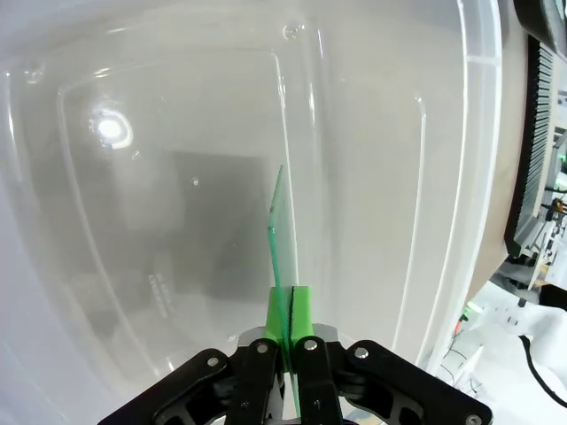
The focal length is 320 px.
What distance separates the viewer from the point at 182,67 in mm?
132

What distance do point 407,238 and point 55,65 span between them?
202 mm

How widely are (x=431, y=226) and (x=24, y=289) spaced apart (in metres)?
0.21

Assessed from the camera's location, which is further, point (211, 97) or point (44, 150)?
point (211, 97)

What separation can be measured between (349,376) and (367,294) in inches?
5.43

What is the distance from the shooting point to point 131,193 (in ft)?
0.46

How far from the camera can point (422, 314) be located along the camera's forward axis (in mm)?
187

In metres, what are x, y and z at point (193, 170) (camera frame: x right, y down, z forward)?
(-0.044, -0.023, 0.154)

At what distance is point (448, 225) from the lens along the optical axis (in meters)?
0.15

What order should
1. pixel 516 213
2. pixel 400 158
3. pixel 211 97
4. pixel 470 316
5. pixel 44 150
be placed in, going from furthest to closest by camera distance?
1. pixel 470 316
2. pixel 516 213
3. pixel 400 158
4. pixel 211 97
5. pixel 44 150

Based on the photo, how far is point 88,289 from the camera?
0.14 m

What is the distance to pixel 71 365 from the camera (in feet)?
0.47

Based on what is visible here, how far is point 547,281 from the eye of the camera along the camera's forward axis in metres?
1.89

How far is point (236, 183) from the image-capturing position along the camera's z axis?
0.17 m

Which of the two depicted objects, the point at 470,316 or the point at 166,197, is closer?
the point at 166,197

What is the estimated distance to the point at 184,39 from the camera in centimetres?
12.8

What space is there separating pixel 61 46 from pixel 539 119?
704 millimetres

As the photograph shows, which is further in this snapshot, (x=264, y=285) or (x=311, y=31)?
(x=264, y=285)

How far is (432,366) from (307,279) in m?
0.11

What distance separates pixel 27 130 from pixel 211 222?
0.10 meters

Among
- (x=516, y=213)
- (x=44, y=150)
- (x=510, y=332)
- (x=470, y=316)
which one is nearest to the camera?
(x=44, y=150)

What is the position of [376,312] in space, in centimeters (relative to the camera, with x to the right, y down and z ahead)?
(6.8, 7.0, 22.2)

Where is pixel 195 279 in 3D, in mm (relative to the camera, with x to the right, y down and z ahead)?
(-50, 35, 175)
